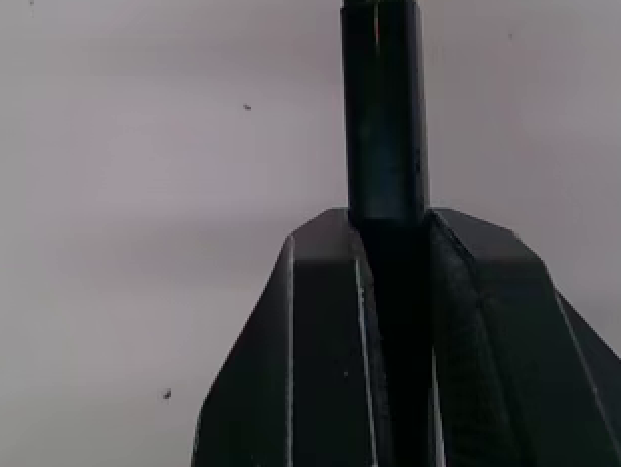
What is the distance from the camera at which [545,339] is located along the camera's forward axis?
0.229 feet

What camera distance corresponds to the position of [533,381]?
6.5cm

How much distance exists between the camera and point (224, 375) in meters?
0.07

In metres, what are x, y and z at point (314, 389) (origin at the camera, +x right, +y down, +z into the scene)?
(0.000, 0.013, 0.065)

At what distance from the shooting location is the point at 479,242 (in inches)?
3.37

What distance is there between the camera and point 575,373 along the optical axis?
67 mm

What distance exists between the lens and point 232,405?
0.217ft

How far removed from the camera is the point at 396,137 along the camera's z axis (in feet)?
0.32

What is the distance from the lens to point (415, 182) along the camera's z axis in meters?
0.10

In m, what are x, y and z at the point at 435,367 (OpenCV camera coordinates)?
(0.014, 0.015, 0.093)

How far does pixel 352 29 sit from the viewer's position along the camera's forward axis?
0.10 m
